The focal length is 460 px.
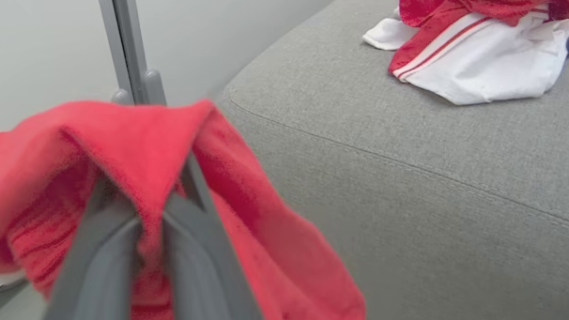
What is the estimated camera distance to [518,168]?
40.4 centimetres

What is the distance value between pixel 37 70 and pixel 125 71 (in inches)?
6.86

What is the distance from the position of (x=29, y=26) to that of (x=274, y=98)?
348 mm

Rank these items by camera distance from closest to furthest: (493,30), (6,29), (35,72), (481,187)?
(481,187) → (493,30) → (6,29) → (35,72)

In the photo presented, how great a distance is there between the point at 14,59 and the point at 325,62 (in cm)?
40.1

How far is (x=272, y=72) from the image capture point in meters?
0.54

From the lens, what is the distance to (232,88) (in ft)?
1.79

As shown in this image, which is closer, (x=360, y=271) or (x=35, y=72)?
(x=360, y=271)

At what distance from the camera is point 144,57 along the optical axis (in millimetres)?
762

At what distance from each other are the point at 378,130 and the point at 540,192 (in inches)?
4.94

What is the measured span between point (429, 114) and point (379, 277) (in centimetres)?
15.6

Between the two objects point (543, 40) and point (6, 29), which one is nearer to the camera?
point (543, 40)

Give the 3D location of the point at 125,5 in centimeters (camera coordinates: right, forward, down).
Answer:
(-24.8, 68.4, -24.9)

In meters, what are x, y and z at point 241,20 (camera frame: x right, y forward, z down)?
(-0.086, 0.979, -0.303)

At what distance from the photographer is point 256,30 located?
1039mm

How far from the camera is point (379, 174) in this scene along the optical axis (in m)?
0.44

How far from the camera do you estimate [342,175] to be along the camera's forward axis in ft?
1.49

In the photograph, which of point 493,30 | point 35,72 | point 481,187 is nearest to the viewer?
point 481,187

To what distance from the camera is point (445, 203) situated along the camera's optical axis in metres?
0.41

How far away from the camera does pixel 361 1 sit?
0.66 meters

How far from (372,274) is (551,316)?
5.32 inches

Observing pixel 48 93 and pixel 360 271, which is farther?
pixel 48 93

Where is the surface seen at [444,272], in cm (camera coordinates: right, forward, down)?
(12.6, 42.7, 9.0)
